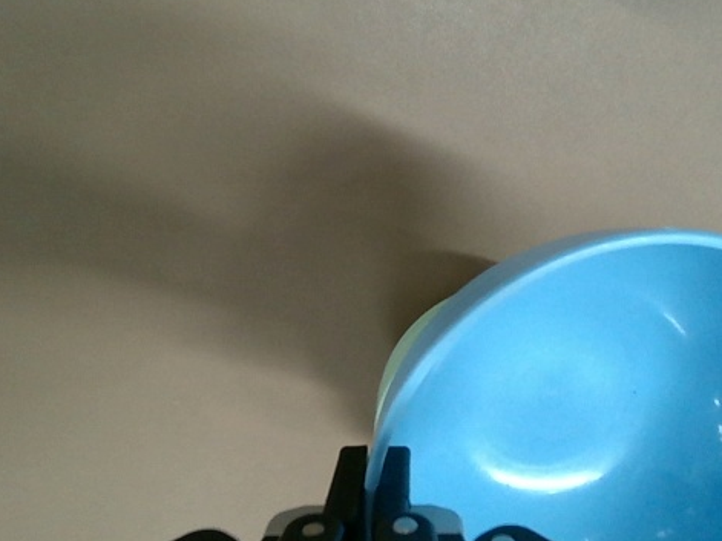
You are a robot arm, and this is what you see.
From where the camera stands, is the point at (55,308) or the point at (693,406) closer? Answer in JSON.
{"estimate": "point at (693,406)"}
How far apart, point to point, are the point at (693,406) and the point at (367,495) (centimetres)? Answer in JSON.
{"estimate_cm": 10.3}
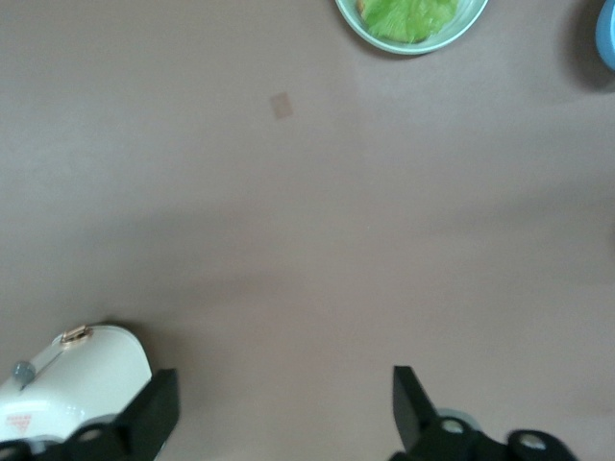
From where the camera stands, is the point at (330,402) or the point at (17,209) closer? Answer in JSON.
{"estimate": "point at (17,209)"}
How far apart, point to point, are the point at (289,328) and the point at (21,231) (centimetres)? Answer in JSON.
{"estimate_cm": 40.2}
